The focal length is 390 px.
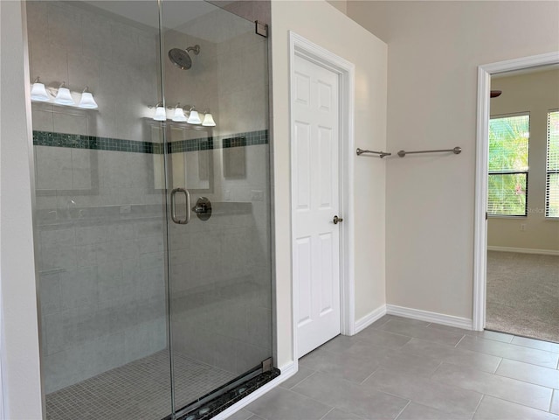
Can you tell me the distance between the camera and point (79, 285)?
243 cm

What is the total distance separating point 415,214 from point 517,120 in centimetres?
444

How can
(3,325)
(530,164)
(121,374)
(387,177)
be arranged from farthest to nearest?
(530,164), (387,177), (121,374), (3,325)

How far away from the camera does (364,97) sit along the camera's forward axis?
3350 millimetres

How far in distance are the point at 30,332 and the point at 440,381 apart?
226 centimetres

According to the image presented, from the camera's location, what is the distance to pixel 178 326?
2.35 metres

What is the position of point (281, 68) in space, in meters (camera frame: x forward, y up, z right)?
(2.46, 0.89, 0.01)

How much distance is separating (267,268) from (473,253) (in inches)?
74.2

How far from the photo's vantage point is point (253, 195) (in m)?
2.41

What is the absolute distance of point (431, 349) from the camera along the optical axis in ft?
9.55

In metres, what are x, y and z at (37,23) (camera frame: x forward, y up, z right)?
(1.99, 0.96, -1.25)

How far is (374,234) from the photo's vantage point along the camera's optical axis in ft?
11.7

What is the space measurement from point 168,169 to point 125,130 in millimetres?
573

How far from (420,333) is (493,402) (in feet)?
3.46

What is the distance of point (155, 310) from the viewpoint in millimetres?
2773

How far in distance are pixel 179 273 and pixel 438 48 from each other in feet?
9.35

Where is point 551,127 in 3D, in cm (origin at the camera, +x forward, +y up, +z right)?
(632, 134, 443)

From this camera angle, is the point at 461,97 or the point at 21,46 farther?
the point at 461,97

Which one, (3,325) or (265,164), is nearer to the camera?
(3,325)

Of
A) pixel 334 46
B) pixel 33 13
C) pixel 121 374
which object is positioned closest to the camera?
pixel 33 13

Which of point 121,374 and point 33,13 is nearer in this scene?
point 33,13

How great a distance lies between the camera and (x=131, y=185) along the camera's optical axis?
2.61 m

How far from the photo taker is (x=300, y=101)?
9.03ft
